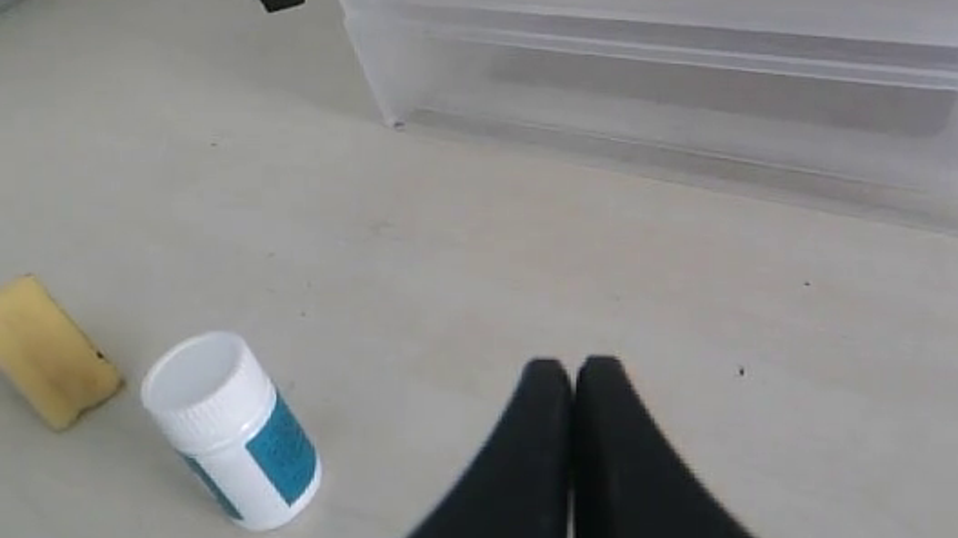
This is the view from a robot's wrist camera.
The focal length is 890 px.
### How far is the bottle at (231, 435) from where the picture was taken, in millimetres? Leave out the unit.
296

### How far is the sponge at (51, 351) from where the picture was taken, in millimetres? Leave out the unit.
393

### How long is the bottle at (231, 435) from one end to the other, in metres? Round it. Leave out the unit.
0.08

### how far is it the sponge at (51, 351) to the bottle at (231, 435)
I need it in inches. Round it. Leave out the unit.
6

